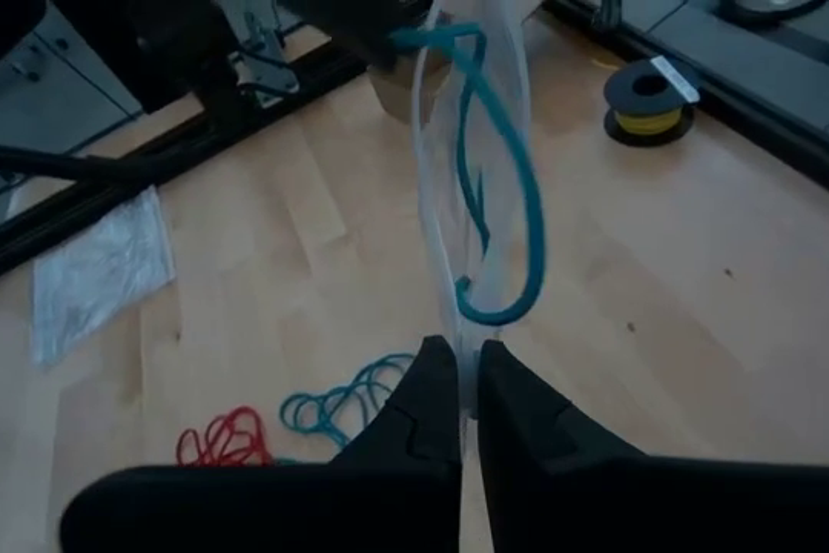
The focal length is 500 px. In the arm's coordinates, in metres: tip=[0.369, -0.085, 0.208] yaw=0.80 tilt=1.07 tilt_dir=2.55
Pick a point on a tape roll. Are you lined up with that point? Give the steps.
Tape roll: pixel (648, 117)
Going straight down, the gripper lands at: (551, 549)
Gap right in the picture ≈ 0.125 m
Gap up in the picture ≈ 0.279 m
Picture right, in the arm's axes = (cos(yaw), sin(yaw)) = (cos(0.80), sin(0.80)) = (0.697, 0.717)
Picture up, in the arm's axes = (-sin(yaw), cos(yaw)) = (-0.717, 0.697)
Move = gap right × picture right + gap up × picture up = 0.125 × (0.697, 0.717) + 0.279 × (-0.717, 0.697) = (-0.113, 0.284) m
Goal = tip + move = (0.369, -0.085) + (-0.113, 0.284) = (0.256, 0.199) m
Distance to move = √((-0.113)² + 0.284²) = 0.306 m
Lined up (within 0.02 m)? 0.306 ≥ 0.02, so no
